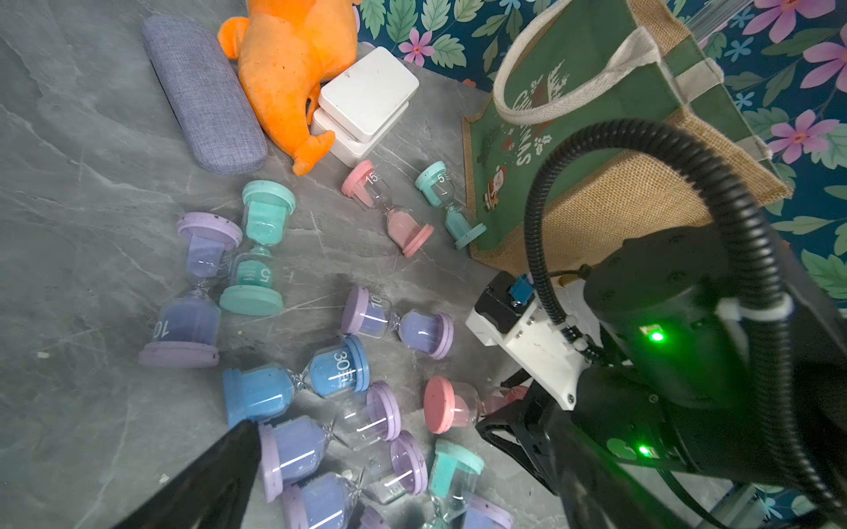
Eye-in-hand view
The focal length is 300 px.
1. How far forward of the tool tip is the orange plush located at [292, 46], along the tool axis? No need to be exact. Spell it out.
two hundred eighty-two millimetres
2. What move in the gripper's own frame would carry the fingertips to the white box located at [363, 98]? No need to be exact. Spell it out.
fifty millimetres left, then ninety-five millimetres up, then three hundred five millimetres forward
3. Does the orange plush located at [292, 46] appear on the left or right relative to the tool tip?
left
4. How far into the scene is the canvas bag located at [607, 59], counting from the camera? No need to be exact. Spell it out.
two hundred fifty-six millimetres
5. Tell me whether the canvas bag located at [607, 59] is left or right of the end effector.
right
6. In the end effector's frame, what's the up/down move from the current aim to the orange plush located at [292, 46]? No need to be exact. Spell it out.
one hundred thirty-six millimetres up
